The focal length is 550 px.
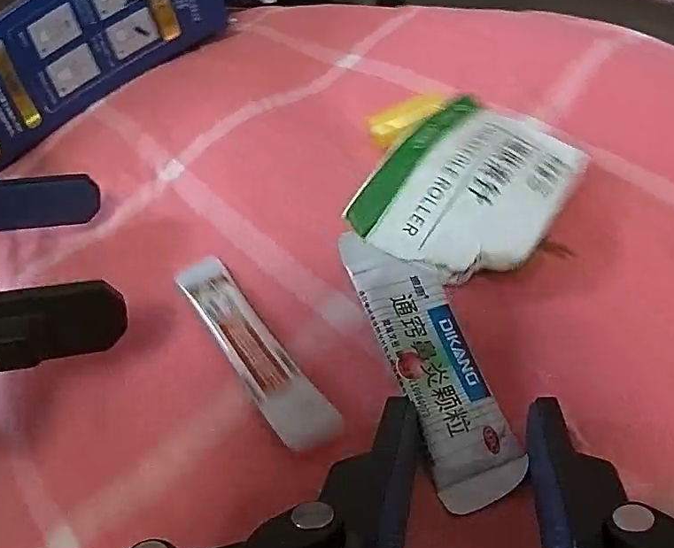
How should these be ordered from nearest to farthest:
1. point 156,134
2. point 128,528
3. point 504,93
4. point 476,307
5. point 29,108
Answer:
point 128,528, point 476,307, point 504,93, point 156,134, point 29,108

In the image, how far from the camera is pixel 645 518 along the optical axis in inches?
2.68

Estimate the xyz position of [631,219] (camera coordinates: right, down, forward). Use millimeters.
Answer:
(92, -17, 153)

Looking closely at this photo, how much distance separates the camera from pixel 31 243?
0.208 m

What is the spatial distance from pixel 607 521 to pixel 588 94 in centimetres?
17.5

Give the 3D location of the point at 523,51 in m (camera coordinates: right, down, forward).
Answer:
(0.080, -0.101, 0.219)

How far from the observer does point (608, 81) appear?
192 millimetres

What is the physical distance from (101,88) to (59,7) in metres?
0.056

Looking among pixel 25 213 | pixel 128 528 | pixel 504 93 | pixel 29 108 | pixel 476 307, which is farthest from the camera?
pixel 29 108

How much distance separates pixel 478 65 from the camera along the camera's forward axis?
22.1 cm

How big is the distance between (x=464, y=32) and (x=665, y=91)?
10.3 centimetres

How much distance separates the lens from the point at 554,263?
0.150 m

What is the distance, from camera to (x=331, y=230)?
0.179 metres

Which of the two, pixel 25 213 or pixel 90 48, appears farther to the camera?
pixel 90 48

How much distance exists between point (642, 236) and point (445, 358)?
78 millimetres

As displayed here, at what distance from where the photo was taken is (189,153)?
22.3 centimetres

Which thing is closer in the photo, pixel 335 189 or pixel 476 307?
pixel 476 307

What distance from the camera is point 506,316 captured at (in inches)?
5.61

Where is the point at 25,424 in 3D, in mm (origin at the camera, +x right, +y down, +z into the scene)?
(-100, 45, 146)

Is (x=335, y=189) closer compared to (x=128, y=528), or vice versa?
(x=128, y=528)

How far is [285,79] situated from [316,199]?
0.321ft

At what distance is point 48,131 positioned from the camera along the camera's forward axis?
0.901 ft

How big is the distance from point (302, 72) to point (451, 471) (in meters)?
0.209
